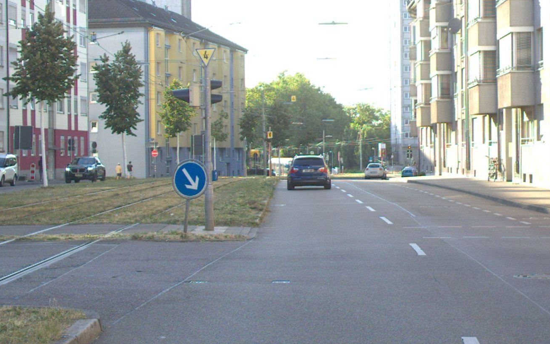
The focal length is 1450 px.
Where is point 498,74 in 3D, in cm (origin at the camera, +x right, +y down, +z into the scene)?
(976, -425, 6293)

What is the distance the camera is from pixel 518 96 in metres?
54.7

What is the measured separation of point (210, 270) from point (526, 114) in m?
42.0

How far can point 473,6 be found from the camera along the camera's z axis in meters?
76.3

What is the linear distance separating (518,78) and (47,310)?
4336 cm

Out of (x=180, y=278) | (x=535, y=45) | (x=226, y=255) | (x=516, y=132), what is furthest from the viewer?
(x=516, y=132)

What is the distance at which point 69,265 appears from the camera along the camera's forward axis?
18.6 meters

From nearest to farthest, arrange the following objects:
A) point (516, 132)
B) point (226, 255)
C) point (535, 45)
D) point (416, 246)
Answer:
1. point (226, 255)
2. point (416, 246)
3. point (535, 45)
4. point (516, 132)

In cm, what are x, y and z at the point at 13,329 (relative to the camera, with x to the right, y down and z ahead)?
(-199, 119, 1104)

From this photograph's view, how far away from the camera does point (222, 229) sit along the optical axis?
27205 millimetres

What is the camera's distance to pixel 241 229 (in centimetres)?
2755

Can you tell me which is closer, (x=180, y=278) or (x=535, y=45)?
(x=180, y=278)

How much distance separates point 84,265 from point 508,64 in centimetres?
4632

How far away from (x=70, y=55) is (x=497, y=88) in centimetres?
1847

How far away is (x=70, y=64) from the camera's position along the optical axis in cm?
6095

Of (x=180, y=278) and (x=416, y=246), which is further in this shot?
(x=416, y=246)

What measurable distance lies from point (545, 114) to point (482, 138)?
62.7 feet

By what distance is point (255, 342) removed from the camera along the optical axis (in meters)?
11.4

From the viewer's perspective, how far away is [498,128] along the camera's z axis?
218 feet

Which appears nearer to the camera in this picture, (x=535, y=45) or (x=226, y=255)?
(x=226, y=255)

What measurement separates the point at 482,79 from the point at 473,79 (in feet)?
12.9

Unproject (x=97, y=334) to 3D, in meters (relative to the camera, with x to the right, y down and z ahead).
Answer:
(-1.36, 1.24, 11.16)

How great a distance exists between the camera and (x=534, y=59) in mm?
53293
